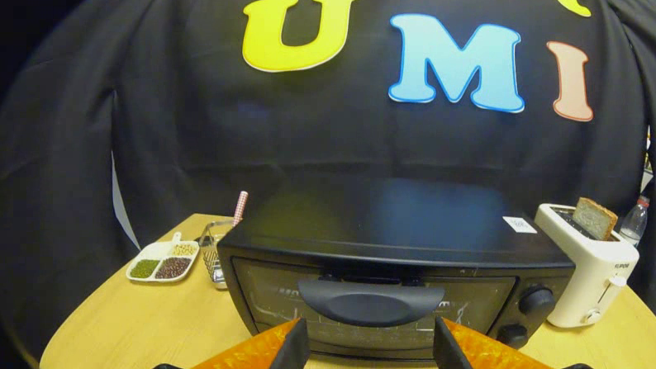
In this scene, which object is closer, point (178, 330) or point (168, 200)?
point (178, 330)

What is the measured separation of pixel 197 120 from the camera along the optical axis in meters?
0.671

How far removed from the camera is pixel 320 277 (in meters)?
0.192

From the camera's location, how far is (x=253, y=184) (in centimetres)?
70.3

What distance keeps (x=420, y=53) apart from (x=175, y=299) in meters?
0.765

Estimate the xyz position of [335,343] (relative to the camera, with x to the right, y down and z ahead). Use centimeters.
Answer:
(-0.1, 18.0, 22.0)

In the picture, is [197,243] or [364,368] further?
[197,243]

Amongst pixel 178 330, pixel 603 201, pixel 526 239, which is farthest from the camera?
pixel 603 201

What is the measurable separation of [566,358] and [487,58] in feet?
2.452

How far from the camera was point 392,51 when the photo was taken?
0.560m

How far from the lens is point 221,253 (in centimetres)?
21.0

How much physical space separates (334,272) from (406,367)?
18.3 centimetres

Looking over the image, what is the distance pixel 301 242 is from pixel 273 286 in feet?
0.171

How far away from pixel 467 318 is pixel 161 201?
0.872 metres

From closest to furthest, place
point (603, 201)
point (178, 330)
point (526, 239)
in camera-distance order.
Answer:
point (526, 239) → point (178, 330) → point (603, 201)

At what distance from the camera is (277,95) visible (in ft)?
2.068

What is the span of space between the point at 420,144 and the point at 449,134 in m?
0.081

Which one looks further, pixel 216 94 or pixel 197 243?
pixel 216 94

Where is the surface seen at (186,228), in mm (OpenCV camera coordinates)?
(-371, 113, 606)

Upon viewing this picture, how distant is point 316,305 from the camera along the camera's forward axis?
0.158m

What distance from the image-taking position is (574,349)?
17.0 centimetres

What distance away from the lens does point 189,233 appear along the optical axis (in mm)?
578

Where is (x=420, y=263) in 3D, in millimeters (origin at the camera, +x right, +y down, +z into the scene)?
(65, 65, 175)
